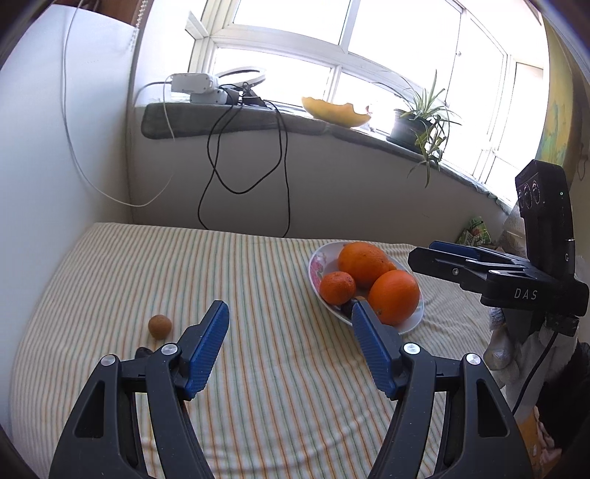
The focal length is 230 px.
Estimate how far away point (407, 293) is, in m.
0.232
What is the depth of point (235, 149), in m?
0.450
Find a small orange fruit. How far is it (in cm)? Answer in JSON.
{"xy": [336, 286], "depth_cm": 23.3}
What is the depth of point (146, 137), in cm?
38.1
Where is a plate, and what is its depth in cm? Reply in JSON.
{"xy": [324, 260], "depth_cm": 32.1}
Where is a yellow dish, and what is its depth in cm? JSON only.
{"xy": [343, 115], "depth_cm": 45.0}
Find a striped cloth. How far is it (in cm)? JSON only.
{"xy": [290, 403], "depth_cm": 17.1}
